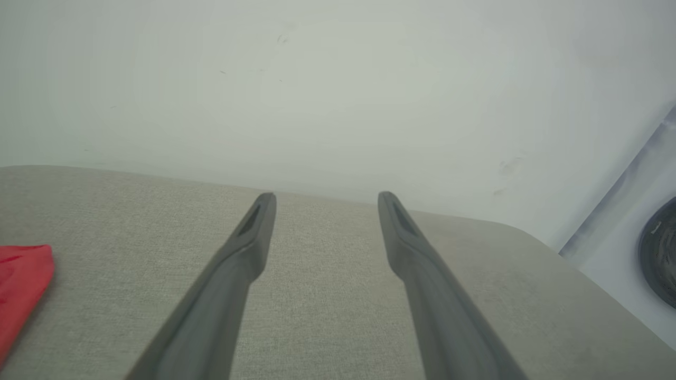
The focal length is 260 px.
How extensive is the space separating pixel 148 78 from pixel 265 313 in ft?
1.719

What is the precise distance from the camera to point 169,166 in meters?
0.589

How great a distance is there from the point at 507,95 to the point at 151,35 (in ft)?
2.723

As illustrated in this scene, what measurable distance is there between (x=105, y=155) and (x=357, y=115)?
574 millimetres

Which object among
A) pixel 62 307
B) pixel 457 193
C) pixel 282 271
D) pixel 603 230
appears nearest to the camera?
pixel 62 307

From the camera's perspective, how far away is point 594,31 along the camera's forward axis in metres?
0.632

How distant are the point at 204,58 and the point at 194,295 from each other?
1.871 ft

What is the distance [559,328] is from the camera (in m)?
0.339

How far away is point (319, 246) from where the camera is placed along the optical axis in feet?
1.156

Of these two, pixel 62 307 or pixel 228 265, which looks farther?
pixel 62 307

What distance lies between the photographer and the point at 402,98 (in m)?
0.620

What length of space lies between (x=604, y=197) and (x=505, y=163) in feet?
1.874

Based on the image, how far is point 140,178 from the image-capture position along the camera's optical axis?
39.9cm

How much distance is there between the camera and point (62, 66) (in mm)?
466

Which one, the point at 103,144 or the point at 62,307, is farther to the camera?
the point at 103,144

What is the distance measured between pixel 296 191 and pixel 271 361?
484 millimetres

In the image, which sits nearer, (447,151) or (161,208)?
(161,208)

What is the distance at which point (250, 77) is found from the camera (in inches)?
21.21

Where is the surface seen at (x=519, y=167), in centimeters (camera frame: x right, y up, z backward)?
(57.4, 4.4, -78.7)

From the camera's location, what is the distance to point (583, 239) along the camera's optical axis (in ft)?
3.268

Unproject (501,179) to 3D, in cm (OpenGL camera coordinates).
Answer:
(52.0, 0.6, -79.5)

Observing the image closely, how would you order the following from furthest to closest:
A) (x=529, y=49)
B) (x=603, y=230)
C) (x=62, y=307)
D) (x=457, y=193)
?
(x=603, y=230), (x=457, y=193), (x=529, y=49), (x=62, y=307)

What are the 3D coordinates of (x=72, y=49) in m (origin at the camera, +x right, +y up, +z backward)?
(-0.498, 0.250, -0.457)
